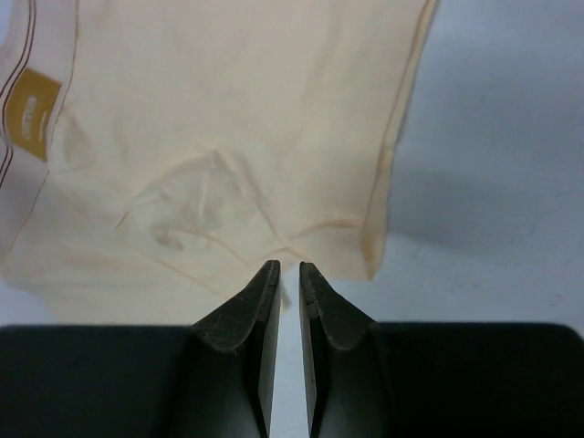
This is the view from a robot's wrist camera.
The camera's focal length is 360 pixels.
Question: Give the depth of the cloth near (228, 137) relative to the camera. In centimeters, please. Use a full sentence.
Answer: The camera sees the cloth near (228, 137) at a depth of 19.6 centimeters.

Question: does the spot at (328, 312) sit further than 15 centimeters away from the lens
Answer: No

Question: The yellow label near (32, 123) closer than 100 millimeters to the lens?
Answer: No

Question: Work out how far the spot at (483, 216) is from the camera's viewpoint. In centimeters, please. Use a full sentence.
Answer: The z-distance from the camera to the spot at (483, 216) is 17.4 centimeters.

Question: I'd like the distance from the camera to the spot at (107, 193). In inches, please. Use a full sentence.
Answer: The spot at (107, 193) is at a depth of 9.2 inches.

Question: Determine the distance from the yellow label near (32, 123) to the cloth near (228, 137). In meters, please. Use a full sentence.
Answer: distance from the yellow label near (32, 123) to the cloth near (228, 137) is roughly 0.138 meters

